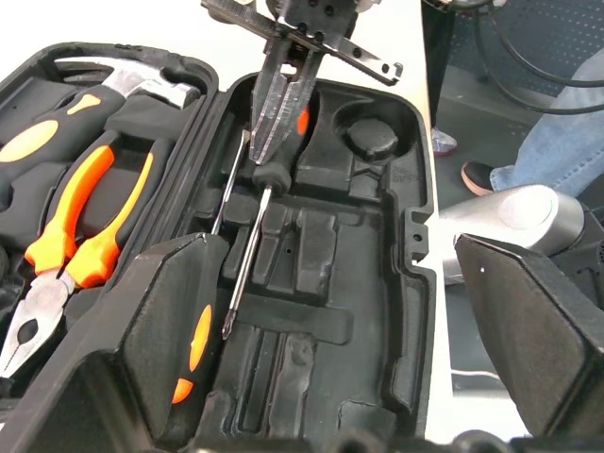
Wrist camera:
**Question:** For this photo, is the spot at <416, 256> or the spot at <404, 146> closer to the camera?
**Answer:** The spot at <416, 256>, it seems.

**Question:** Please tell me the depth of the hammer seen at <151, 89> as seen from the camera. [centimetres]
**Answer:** Roughly 26.4 cm.

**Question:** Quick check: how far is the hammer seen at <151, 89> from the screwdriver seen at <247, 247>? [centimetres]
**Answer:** Roughly 14.8 cm.

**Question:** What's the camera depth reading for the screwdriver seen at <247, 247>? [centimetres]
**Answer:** Roughly 20.1 cm.

